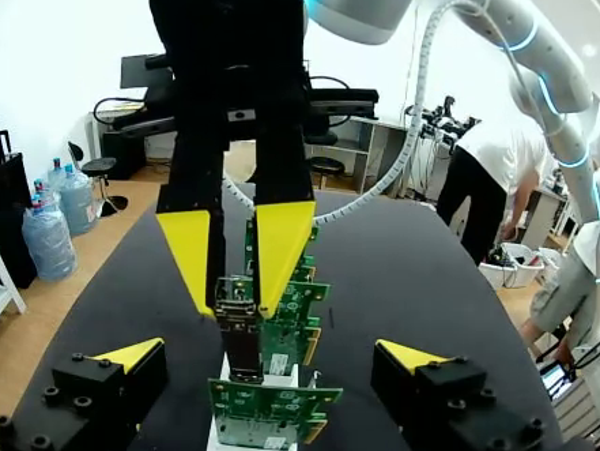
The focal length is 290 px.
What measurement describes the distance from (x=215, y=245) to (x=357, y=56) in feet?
9.69

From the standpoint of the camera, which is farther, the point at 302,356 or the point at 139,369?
the point at 302,356

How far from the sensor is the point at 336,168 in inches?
89.94

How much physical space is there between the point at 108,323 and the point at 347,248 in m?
0.40

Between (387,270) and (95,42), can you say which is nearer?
(387,270)

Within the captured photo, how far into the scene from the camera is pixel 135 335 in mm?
278

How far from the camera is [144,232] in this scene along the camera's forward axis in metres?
0.46

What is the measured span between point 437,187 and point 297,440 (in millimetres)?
2482

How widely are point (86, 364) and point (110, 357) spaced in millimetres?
15

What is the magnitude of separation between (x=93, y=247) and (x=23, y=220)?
531 mm

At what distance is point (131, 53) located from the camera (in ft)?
7.45

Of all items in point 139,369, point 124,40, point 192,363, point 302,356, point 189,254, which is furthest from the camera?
point 124,40

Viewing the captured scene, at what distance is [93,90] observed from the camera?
6.225 feet

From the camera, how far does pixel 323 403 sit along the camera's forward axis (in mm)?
127

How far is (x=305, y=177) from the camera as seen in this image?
104 mm

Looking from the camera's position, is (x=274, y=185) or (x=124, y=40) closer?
(x=274, y=185)

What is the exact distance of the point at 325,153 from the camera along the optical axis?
2679mm

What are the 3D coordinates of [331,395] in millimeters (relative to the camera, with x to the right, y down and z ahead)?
(17, 83, 122)

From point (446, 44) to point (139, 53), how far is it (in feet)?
10.59

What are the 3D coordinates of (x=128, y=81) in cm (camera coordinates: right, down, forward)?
(-165.9, -148.3, 222.3)

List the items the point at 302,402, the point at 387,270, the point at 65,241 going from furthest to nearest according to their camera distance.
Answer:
the point at 65,241 → the point at 387,270 → the point at 302,402

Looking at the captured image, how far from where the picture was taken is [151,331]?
289mm

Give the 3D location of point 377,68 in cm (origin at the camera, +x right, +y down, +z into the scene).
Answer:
(80.9, -156.2, 249.4)
